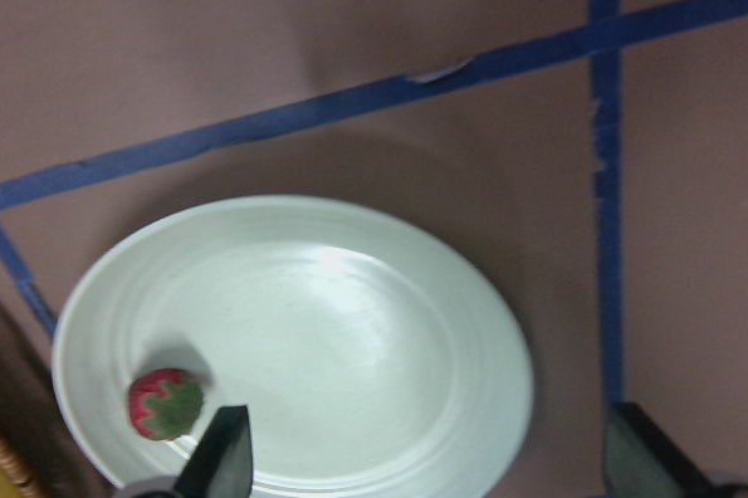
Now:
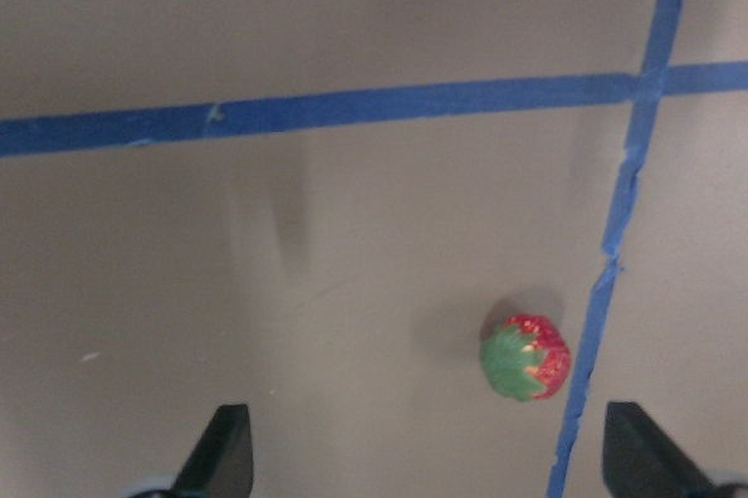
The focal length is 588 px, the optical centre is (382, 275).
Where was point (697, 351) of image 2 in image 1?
out of view
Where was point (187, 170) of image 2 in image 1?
out of view
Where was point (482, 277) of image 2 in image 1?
out of view
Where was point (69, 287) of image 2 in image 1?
[717, 153]
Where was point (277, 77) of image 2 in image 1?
out of view
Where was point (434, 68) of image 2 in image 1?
out of view
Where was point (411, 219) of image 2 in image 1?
out of view
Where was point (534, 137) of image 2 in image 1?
out of view
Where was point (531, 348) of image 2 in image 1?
out of view
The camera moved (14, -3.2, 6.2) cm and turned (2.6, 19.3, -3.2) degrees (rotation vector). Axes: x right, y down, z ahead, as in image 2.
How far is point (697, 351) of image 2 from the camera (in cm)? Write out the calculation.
In image 1: out of view, so can't triangulate
Depth ~ 26.4 cm
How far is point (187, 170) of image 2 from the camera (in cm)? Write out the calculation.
In image 1: out of view, so can't triangulate
Depth ~ 16.8 cm
